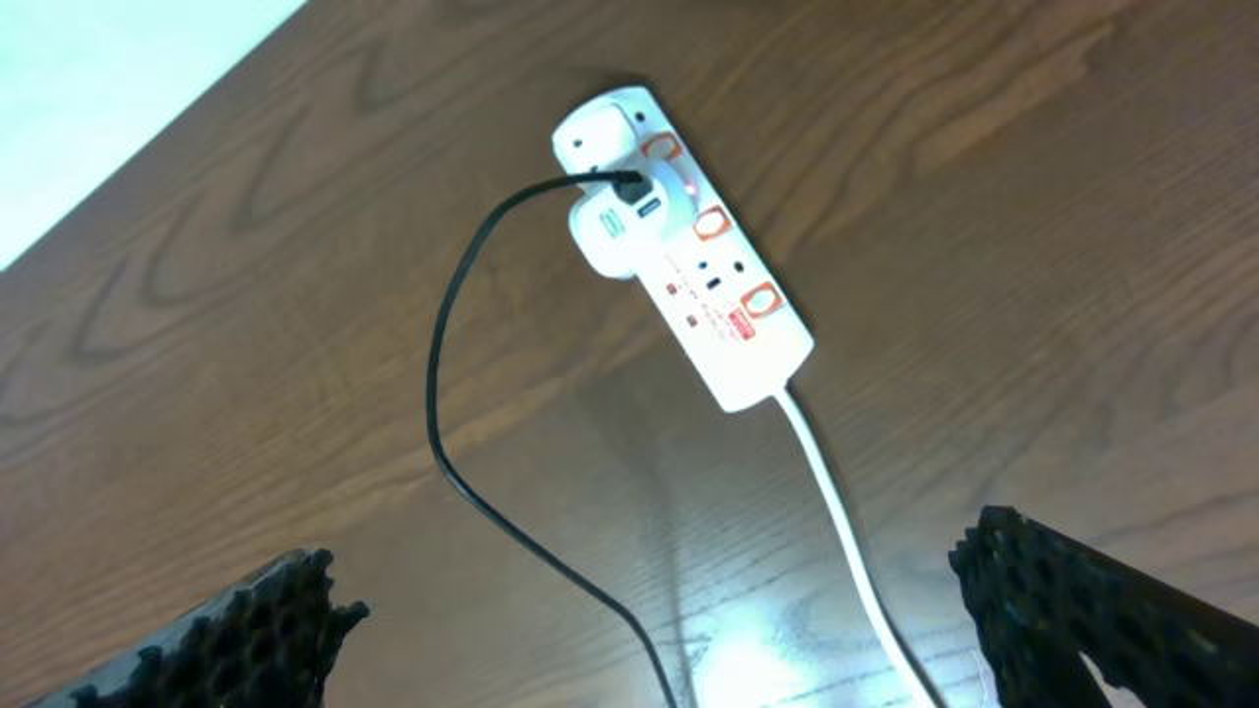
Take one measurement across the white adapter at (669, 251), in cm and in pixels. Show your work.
True size ≈ 20.8 cm
Edges: (575, 110), (766, 396)
Size in pixels = √((766 − 575)² + (396 − 110)²) = 344 px
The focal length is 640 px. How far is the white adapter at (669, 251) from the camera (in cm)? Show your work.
Depth = focal length × true size / size in pixels = 640 × 20.8 / 344 = 38.7 cm
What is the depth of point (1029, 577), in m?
0.076
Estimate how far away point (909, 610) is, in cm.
37.2
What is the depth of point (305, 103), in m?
0.470
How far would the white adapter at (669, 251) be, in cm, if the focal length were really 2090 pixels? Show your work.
Depth = focal length × true size / size in pixels = 2090 × 20.8 / 344 = 126.4 cm
